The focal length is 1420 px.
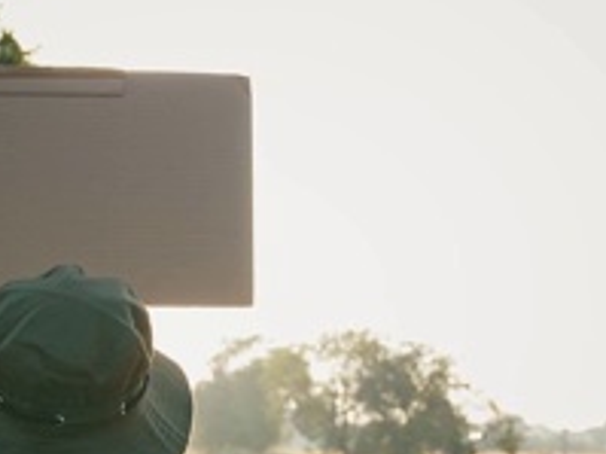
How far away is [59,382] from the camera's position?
66.2 inches

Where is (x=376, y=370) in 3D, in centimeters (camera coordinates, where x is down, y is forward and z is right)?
(749, 7415, 380)

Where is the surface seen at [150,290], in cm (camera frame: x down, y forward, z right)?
(9, 208, -22)

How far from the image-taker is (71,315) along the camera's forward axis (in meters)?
1.70

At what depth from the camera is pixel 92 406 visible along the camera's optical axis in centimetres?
171

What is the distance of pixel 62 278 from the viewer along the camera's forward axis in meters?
1.76

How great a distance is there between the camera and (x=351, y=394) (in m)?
77.6

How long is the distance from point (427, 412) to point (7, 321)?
6839 centimetres

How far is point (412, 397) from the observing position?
234 feet

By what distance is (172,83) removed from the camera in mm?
2122

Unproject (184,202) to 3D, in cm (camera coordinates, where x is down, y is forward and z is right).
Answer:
(-4, 211, -18)

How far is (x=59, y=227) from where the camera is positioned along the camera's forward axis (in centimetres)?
209

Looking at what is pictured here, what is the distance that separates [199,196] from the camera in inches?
83.3
